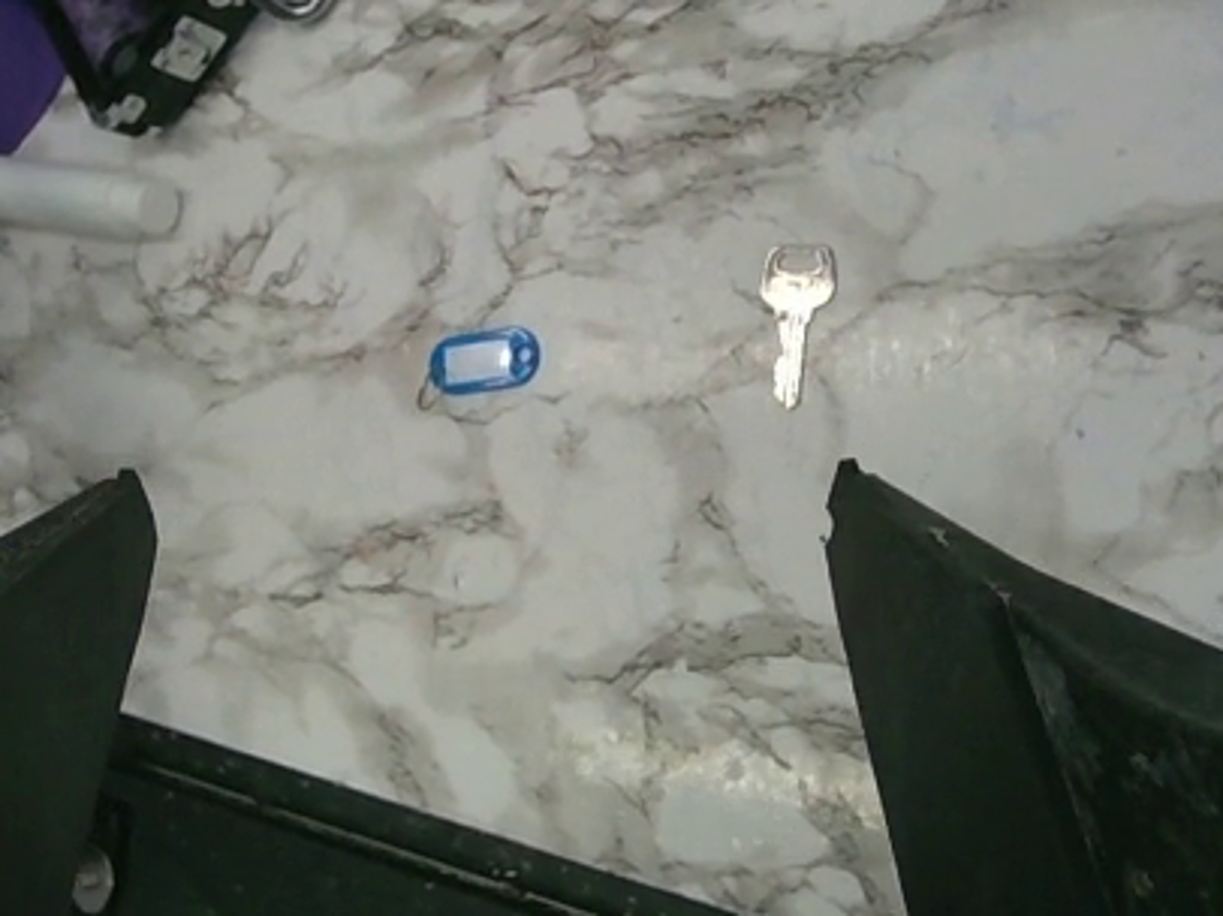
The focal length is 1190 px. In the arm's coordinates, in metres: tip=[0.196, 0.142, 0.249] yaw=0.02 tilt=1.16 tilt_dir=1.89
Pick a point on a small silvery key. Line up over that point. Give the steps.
Small silvery key: pixel (799, 281)
Where the gripper would land: (986, 546)
Error right in the image ~ -0.051 m
Error up in the image ~ 0.086 m
Image right, in the arm's axes = (cos(yaw), sin(yaw)) = (cos(0.02), sin(0.02)) = (1.000, 0.020)
Image up, in the arm's axes = (-sin(yaw), cos(yaw)) = (-0.020, 1.000)
Move = error right * image right + error up * image up = -0.051 * (1.000, 0.020) + 0.086 * (-0.020, 1.000) = (-0.053, 0.085) m
New position = tip + move = (0.196, 0.142) + (-0.053, 0.085) = (0.143, 0.227) m
Distance to move = sqrt((-0.053)**2 + 0.085**2) = 0.100 m
Lined up already (within 0.02 m)? 0.100 >= 0.02, so no
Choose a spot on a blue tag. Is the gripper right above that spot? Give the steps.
Blue tag: pixel (483, 360)
Where the gripper would land: (986, 546)
Error right in the image ~ -0.179 m
Error up in the image ~ 0.076 m
Image right, in the arm's axes = (cos(yaw), sin(yaw)) = (cos(0.02), sin(0.02)) = (1.000, 0.020)
Image up, in the arm's axes = (-sin(yaw), cos(yaw)) = (-0.020, 1.000)
Move = error right * image right + error up * image up = -0.179 * (1.000, 0.020) + 0.076 * (-0.020, 1.000) = (-0.181, 0.072) m
New position = tip + move = (0.196, 0.142) + (-0.181, 0.072) = (0.015, 0.214) m
Distance to move = sqrt((-0.181)**2 + 0.072**2) = 0.195 m
Lined up (within 0.02 m)? 0.195 >= 0.02, so no
